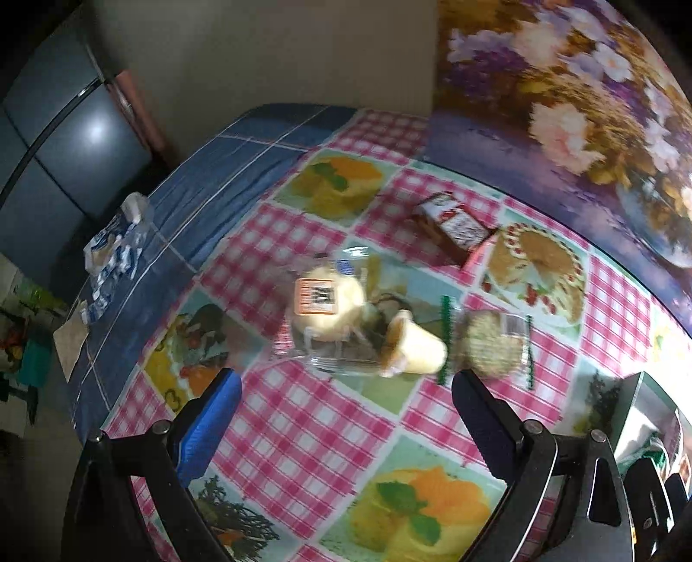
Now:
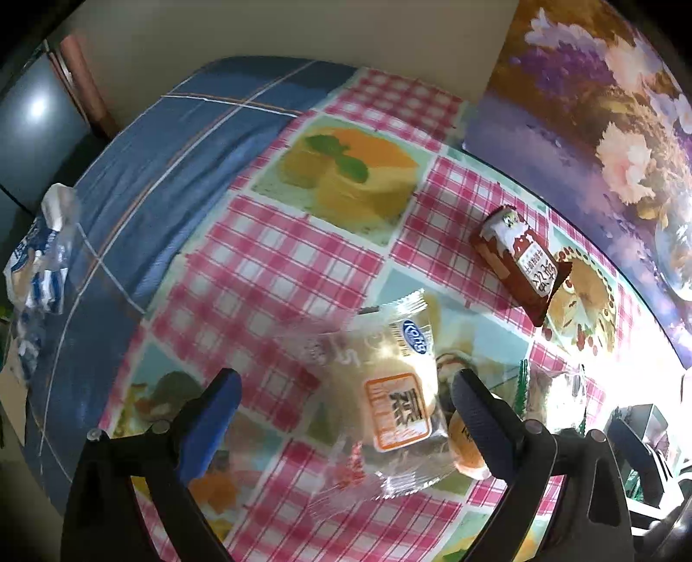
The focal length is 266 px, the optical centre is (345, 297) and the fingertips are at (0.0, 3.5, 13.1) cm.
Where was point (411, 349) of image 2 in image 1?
[338, 270]
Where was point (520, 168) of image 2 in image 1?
[472, 166]
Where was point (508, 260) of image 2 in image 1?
[435, 226]
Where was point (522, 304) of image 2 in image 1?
[458, 263]
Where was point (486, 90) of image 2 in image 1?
[433, 110]
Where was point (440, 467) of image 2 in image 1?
[363, 367]
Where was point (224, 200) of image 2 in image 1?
[255, 206]
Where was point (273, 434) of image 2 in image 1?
[259, 340]
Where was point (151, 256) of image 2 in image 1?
[204, 239]
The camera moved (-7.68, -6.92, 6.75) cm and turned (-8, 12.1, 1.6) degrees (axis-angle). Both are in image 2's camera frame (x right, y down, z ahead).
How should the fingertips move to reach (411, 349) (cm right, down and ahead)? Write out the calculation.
Match in image 1: (338, 270)
Lens distortion: small
With the camera's turn undone = (338, 270) rotated by (8, -12.1, -1.6) degrees = (278, 231)
Disparity in x = 278 − 411 = -133 px
Pixels from centre = 278 − 345 = -67 px
Depth = (focal length × move right − pixels from centre × move ahead) / disparity = (266 × (-7.68) − (-67) × 6.75) / (-133) = (-2042.88 − (-452.25)) / (-133) = -1590.63 / (-133) = 12.0 cm
Right of the camera = (x − centre x) × depth / focal length = (411 − 345) × 12.0 / 266 = 3.0 cm
Down from the camera = (y − centre y) × depth / focal length = (349 − 297) × 12.0 / 266 = 2.3 cm
From the fingertips = (right, down, depth) − fingertips = (3.0, 2.3, 12.0) − (0.0, 3.5, 13.1) = (3.0, -1.2, -1.1) cm
Between the fingers? maybe
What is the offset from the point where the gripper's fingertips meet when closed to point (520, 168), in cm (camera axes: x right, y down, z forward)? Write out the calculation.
Match in image 1: (472, 166)
Lens distortion: too large to triangulate
Depth by eye ≈ 18.7 cm
Right of the camera ≈ 16.3 cm
Down from the camera ≈ -12.0 cm
From the fingertips = (right, down, depth) − fingertips = (16.3, -12.0, 18.7) − (0.0, 3.5, 13.1) = (16.3, -15.5, 5.6) cm
Between the fingers? no
